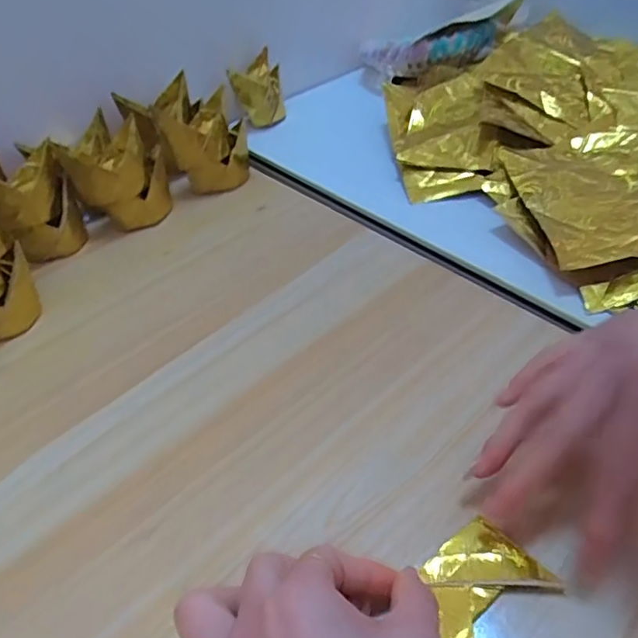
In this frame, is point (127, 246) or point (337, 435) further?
point (127, 246)

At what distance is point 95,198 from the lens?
43.3 cm

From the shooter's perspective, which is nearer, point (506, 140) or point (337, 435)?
point (337, 435)

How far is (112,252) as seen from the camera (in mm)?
443

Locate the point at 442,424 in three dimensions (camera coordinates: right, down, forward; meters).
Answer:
(0.065, 0.055, 0.294)

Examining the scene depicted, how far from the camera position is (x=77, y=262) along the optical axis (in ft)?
1.429

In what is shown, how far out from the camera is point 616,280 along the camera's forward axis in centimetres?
33.9

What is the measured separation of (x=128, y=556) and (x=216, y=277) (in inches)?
7.92

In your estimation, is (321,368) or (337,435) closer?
(337,435)

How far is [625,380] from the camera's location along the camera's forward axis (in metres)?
0.206

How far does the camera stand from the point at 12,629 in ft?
0.811

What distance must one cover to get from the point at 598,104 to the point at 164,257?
34.9cm

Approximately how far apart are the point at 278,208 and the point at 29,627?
31.8cm

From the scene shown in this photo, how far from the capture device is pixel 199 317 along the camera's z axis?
0.386 metres

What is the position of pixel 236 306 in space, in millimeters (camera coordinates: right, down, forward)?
(-52, -6, 392)

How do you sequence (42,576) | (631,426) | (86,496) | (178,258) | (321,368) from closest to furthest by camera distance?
(631,426), (42,576), (86,496), (321,368), (178,258)

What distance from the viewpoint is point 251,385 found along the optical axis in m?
0.334

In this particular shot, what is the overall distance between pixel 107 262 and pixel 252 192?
4.81 inches

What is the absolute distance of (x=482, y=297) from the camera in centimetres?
36.3

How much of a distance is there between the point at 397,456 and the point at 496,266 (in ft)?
0.503

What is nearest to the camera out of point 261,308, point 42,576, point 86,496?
point 42,576

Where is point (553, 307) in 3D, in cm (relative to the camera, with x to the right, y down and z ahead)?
(14.2, -0.6, 34.1)

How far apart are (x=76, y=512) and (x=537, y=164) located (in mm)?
364
